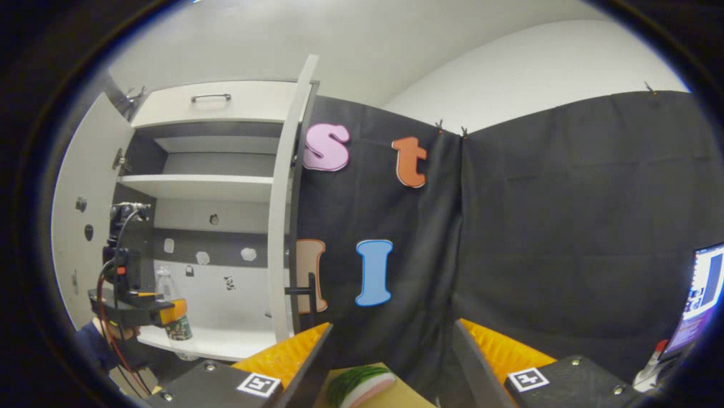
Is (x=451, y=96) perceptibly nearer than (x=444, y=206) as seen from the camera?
No

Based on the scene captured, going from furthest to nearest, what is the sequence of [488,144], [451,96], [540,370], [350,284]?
[451,96] → [488,144] → [350,284] → [540,370]

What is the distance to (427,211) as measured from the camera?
1005mm

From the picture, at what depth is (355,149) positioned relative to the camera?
3.028 ft

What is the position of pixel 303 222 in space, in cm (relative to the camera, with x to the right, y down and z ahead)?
(-21.5, 7.4, 81.7)

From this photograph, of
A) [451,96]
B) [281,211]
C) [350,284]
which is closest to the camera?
[281,211]

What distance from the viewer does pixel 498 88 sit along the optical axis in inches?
44.30

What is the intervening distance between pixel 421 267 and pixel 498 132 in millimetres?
831

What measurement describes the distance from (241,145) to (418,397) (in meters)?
1.167

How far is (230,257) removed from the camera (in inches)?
25.18

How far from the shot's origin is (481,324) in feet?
2.602

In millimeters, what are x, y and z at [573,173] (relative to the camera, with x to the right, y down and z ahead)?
(772, -166, 580)

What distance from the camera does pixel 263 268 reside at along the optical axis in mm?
672

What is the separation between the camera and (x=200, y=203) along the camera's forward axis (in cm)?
62.8

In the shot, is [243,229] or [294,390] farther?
[243,229]

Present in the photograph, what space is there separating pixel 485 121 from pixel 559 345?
137.7 centimetres

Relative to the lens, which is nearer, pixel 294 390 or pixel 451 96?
pixel 294 390

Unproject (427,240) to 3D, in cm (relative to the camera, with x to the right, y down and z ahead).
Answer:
(29.2, 18.3, 97.5)

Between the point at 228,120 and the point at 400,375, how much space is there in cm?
136.9

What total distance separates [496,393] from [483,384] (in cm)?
1.6

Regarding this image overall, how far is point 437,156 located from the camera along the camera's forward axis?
1.065m

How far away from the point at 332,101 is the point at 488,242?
0.990 m

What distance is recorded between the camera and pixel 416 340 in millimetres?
896
